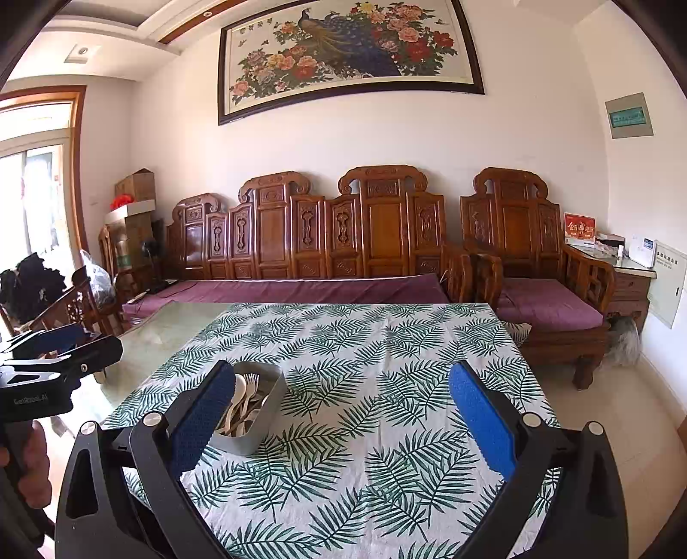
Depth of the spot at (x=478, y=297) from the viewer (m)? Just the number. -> 0.958
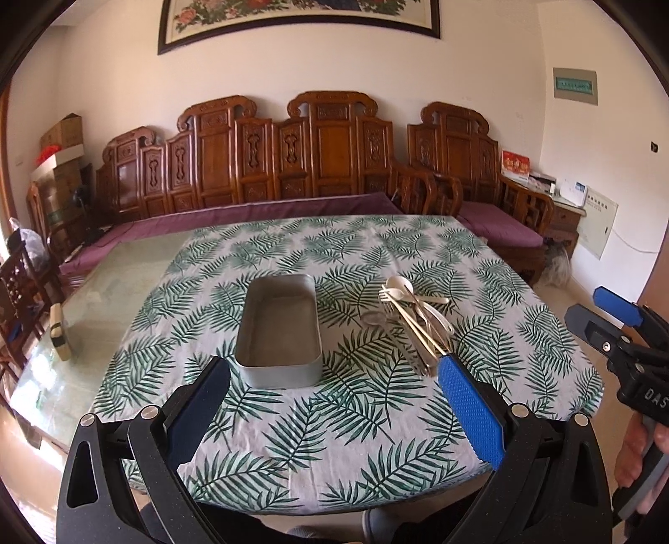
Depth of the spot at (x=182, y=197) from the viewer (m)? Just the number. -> 1.333
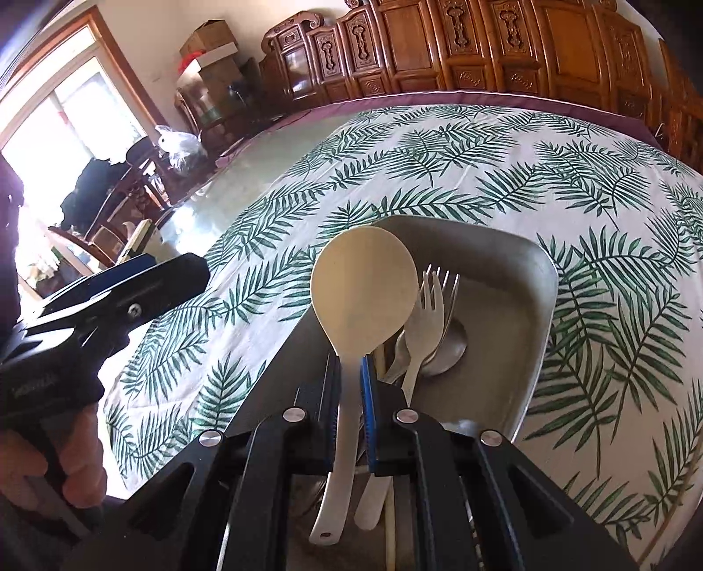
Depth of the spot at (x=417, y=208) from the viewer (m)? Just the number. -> 0.253
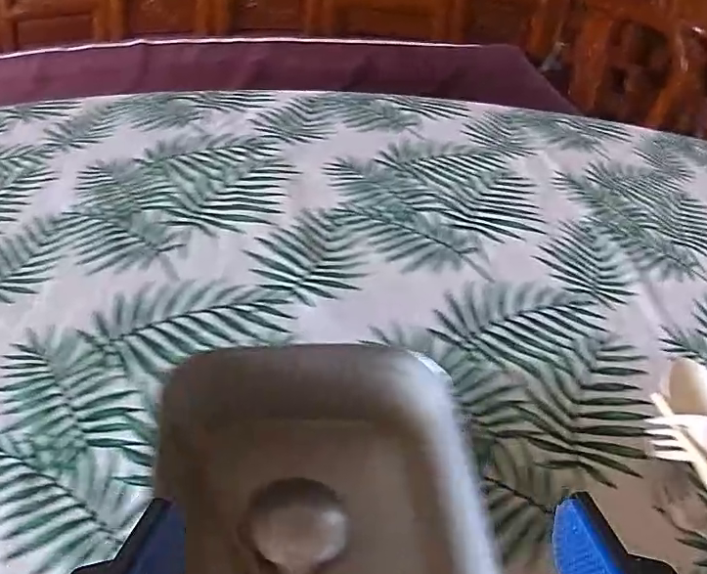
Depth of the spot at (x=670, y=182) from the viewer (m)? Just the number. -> 0.573
